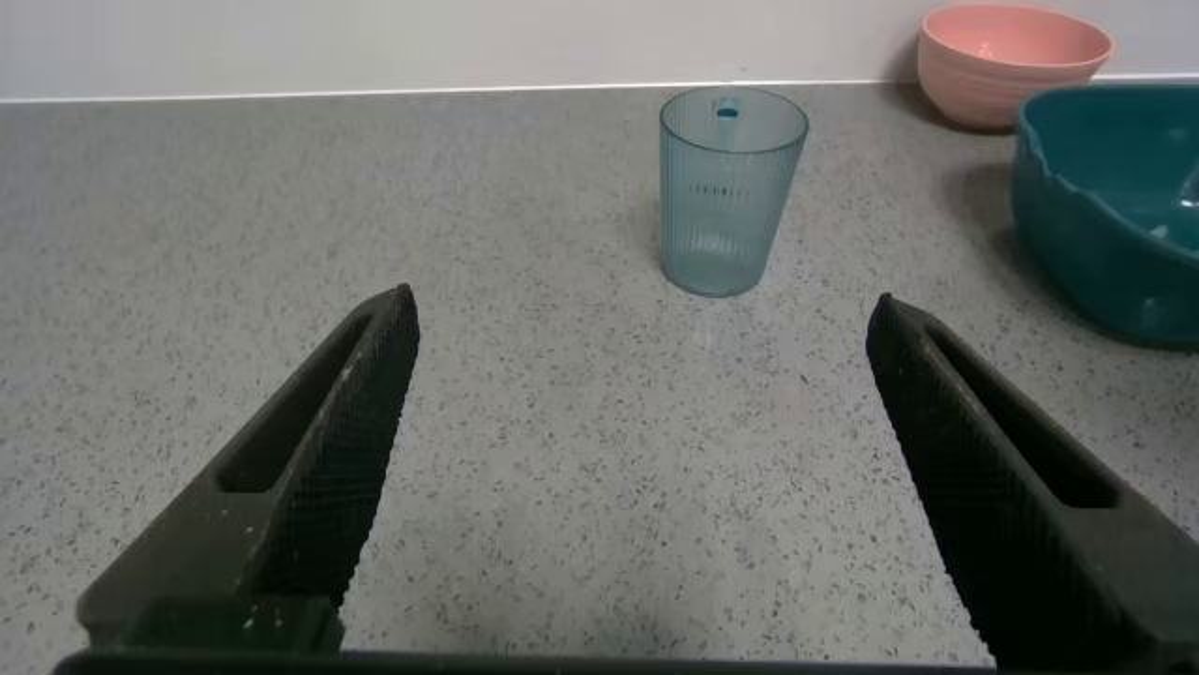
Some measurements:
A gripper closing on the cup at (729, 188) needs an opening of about 7.3 centimetres.
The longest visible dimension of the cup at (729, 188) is 13.1 centimetres.
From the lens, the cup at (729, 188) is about 33.4 centimetres away.
